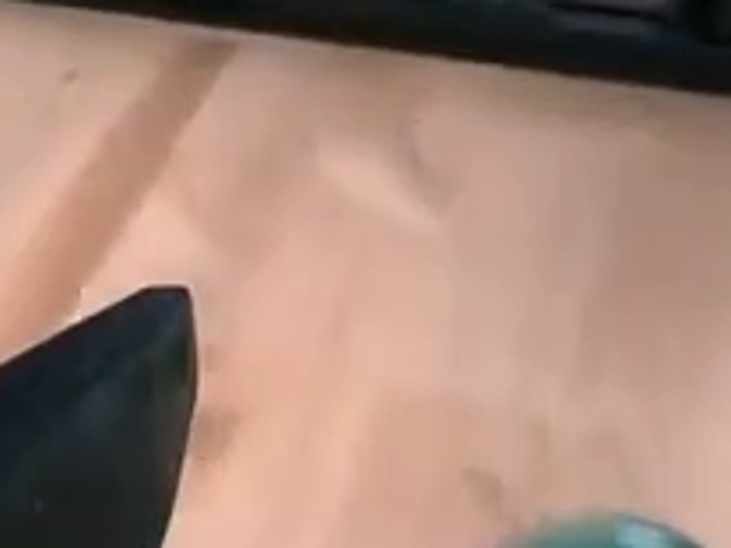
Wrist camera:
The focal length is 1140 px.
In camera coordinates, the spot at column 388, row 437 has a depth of 29.4 centimeters.
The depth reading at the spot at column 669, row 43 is 35.0 centimeters.
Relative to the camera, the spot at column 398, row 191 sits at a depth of 34.6 centimeters.
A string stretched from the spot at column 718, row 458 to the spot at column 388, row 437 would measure 8.1 centimeters.
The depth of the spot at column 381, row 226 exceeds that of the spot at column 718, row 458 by 6.0 centimeters.
